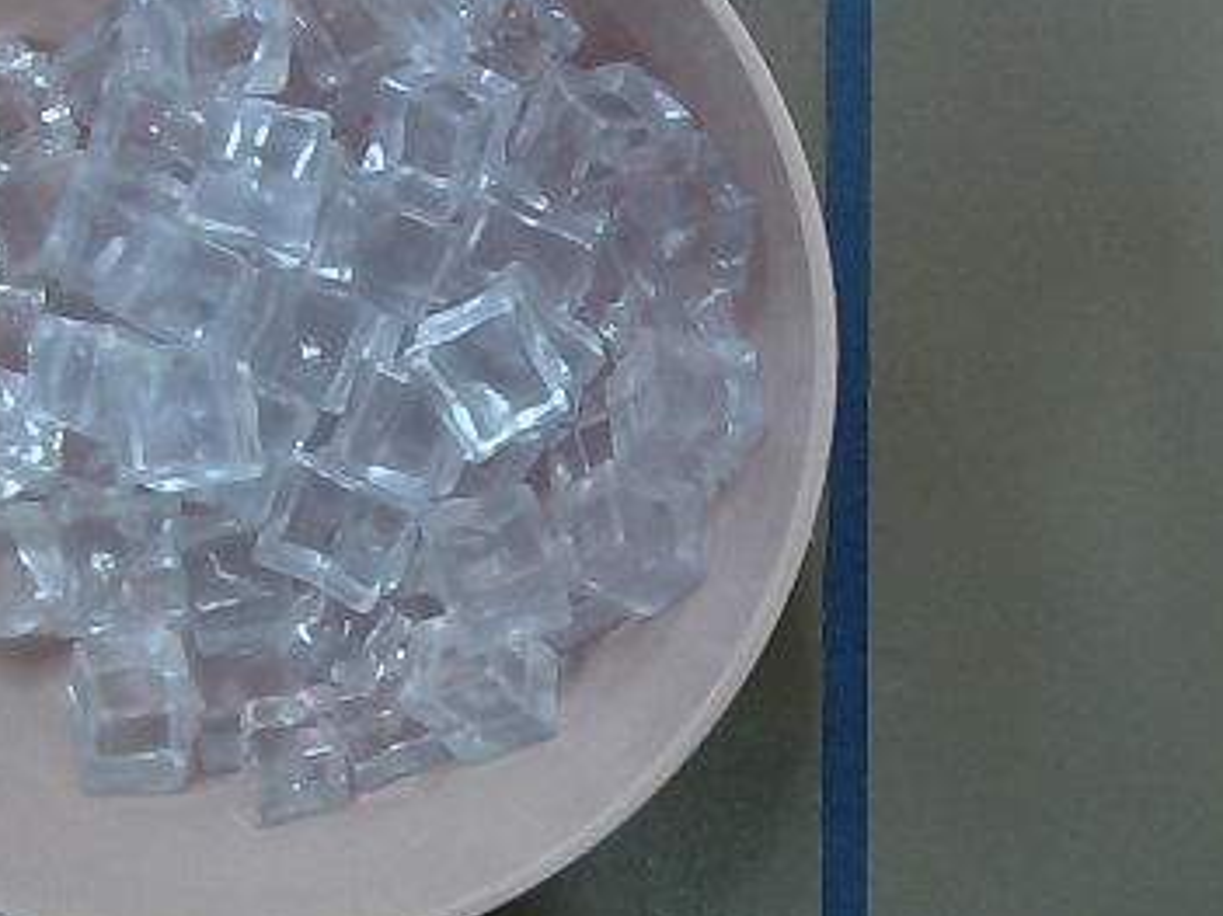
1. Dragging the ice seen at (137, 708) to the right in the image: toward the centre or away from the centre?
Toward the centre
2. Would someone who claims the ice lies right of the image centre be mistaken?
Yes
